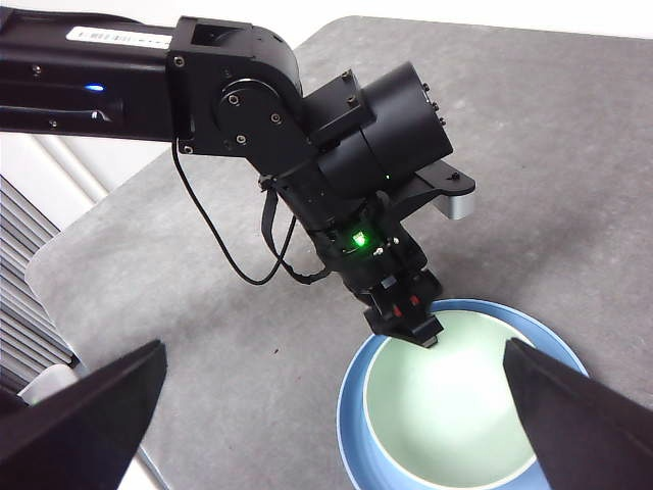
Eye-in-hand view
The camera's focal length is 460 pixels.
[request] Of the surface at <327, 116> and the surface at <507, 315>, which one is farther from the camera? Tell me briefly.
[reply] The surface at <507, 315> is more distant.
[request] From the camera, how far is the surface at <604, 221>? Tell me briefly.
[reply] Approximately 46.1 cm.
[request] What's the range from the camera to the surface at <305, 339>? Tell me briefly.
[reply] It's 47.6 cm away.
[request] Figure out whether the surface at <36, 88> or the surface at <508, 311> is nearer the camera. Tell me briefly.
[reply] The surface at <36, 88> is nearer the lens.
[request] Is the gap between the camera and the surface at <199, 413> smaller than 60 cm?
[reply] Yes.
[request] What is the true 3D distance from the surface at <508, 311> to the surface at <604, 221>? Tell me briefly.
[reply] That's roughly 15.2 cm.
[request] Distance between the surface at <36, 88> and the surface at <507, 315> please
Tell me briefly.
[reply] Roughly 37.7 cm in a straight line.
